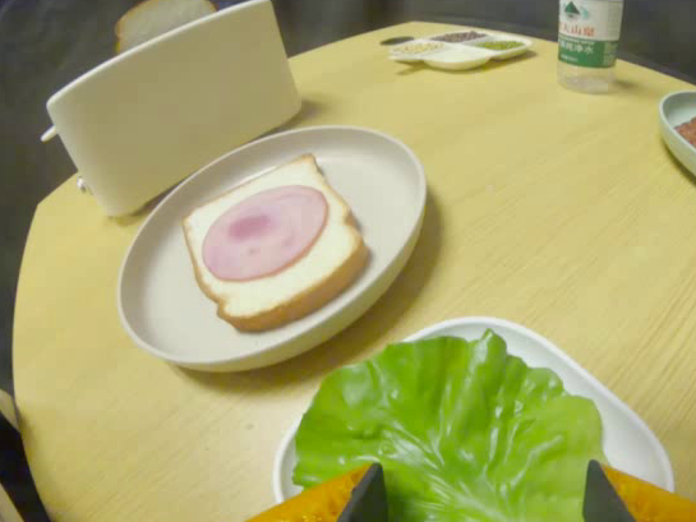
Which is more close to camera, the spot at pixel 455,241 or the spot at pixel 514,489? The spot at pixel 514,489
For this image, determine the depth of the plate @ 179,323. 24.5 cm
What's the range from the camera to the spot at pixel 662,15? 38.7 cm
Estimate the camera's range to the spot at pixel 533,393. 14.9 cm
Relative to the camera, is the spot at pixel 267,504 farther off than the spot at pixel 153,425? Nope
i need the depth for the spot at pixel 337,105 44.7 cm
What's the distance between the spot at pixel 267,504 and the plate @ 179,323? 13.2 cm
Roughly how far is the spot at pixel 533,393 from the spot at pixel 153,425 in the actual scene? 21.5 cm
